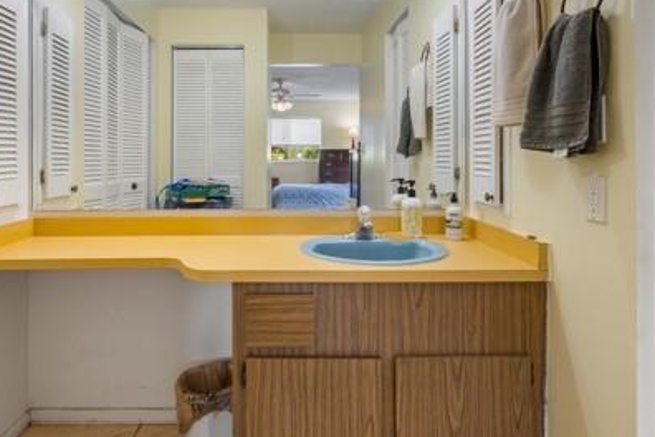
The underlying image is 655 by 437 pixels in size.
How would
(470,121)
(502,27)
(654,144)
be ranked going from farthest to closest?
(470,121) > (502,27) > (654,144)

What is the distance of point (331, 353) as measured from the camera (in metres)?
1.67

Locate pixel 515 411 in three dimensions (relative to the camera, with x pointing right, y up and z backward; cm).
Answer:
(58, -59, -169)

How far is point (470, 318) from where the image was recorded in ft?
5.48

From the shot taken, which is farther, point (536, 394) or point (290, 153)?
point (290, 153)

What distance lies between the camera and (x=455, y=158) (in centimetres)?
223

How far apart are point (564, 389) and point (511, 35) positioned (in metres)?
1.05

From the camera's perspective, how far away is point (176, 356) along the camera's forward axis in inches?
93.0

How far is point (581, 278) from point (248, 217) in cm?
133

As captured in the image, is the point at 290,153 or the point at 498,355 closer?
the point at 498,355

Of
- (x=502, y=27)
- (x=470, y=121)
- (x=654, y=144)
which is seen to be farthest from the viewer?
(x=470, y=121)

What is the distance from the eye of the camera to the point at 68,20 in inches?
85.1

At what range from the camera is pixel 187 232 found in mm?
2264

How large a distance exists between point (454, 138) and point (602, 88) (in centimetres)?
97

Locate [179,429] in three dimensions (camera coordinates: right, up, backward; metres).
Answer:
(-0.60, -0.85, -2.21)

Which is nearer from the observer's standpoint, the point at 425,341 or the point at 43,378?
the point at 425,341

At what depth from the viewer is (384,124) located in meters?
2.28

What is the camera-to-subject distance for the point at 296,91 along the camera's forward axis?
227 cm

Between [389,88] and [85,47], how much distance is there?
1.33 m

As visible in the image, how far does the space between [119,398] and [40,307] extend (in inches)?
20.8

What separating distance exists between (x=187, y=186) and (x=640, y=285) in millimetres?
1718

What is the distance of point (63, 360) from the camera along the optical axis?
92.2 inches

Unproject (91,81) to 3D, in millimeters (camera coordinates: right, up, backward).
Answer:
(-1027, 596, -2234)
